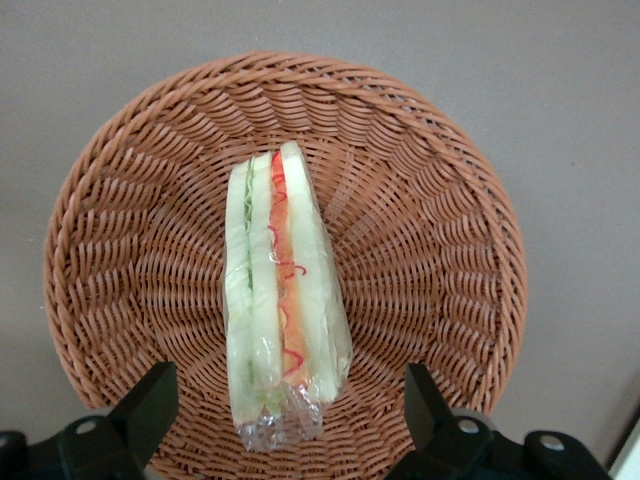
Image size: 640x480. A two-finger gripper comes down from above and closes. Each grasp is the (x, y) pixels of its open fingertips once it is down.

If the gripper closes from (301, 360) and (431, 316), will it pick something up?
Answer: No

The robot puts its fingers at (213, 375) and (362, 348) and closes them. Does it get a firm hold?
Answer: Yes

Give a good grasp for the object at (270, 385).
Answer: [[222, 364], [353, 318]]

